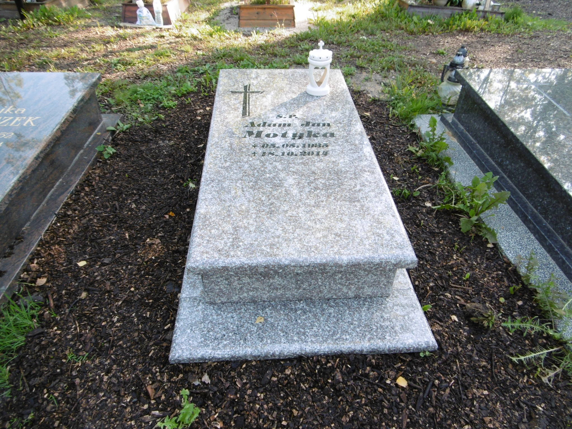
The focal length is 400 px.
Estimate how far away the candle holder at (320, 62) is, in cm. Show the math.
Edges: (321, 40), (317, 95)
Real span ≈ 32.2 cm
Span in pixels = √((321 − 317)² + (95 − 40)²) = 55 px
Depth = focal length × real span / span in pixels = 400 × 32.2 / 55 = 234.2 cm
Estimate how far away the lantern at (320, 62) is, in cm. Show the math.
Edges: (321, 40), (317, 95)
Real span ≈ 32.2 cm
Span in pixels = √((321 − 317)² + (95 − 40)²) = 55 px
Depth = focal length × real span / span in pixels = 400 × 32.2 / 55 = 234.2 cm
